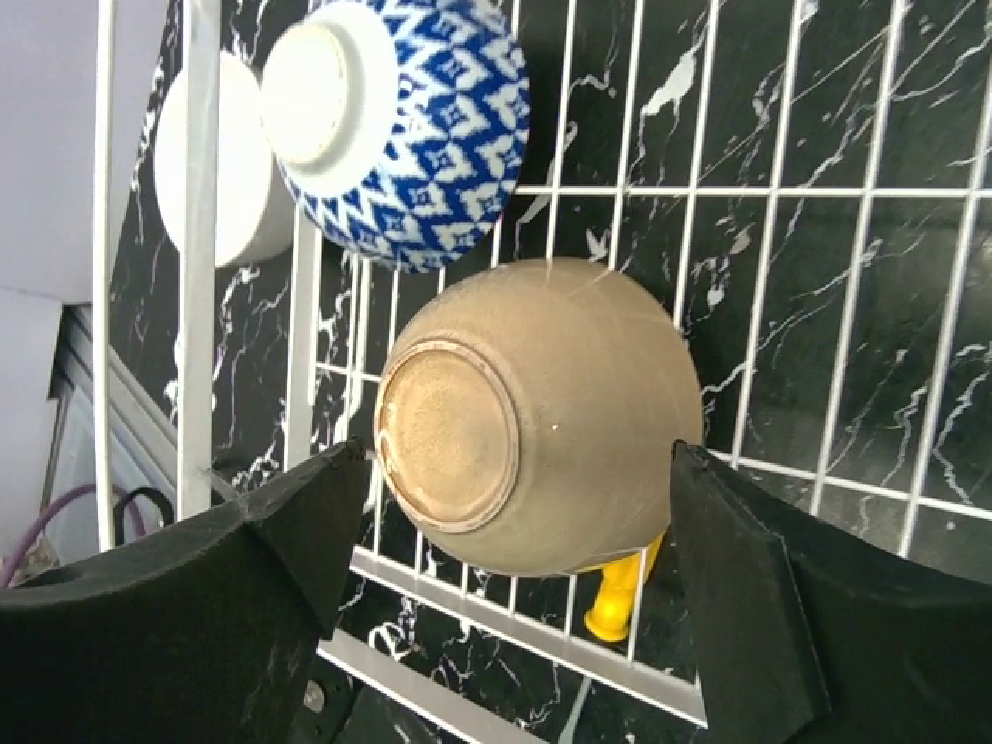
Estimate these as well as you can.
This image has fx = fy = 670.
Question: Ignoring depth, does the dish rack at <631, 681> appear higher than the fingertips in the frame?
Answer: No

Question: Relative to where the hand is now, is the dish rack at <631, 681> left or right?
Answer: Right

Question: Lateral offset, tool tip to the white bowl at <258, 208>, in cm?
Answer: Left 13.3 cm

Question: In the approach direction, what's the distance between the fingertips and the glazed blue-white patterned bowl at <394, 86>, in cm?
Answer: 13.7 cm

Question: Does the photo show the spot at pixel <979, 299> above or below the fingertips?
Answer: Above

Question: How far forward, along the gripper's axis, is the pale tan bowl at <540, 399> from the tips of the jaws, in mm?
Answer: 34 mm

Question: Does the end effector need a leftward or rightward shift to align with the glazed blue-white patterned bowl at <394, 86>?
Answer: Left

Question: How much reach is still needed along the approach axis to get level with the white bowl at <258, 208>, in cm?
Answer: 19.7 cm

